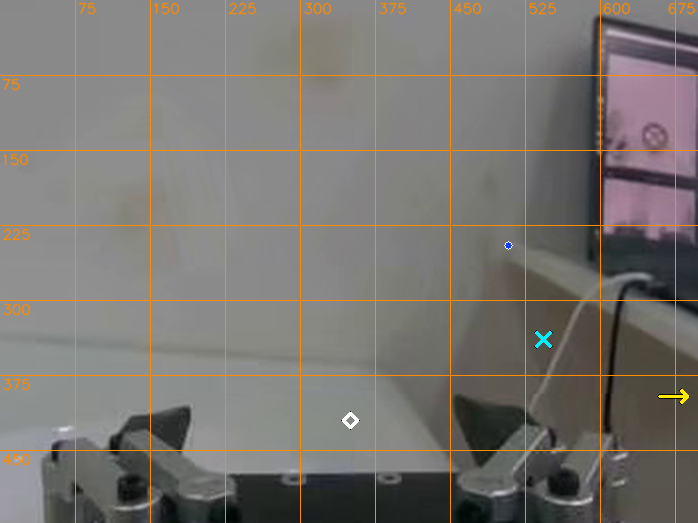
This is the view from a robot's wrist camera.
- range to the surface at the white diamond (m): 0.596
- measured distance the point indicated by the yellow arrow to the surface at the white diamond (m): 0.415
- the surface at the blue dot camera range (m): 0.759
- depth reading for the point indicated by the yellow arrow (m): 0.767
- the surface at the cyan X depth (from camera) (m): 0.794
